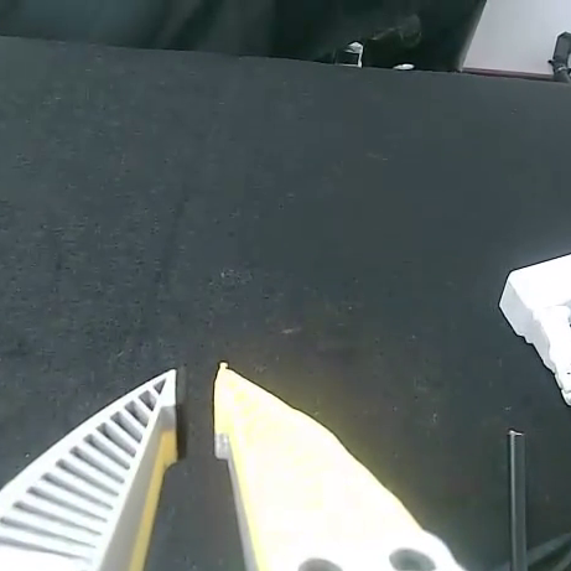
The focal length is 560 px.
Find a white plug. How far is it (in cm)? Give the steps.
Pixel: (555, 294)
Edge pixels: (559, 258), (559, 385)
Span in the image = 385 - 258 = 127 px
Actual span: about 5.5 cm
Depth = focal length * actual span / span in the image = 560 * 5.5 / 127 = 24.3 cm
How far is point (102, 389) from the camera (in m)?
0.235
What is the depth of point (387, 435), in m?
0.223
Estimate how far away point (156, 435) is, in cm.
11.3
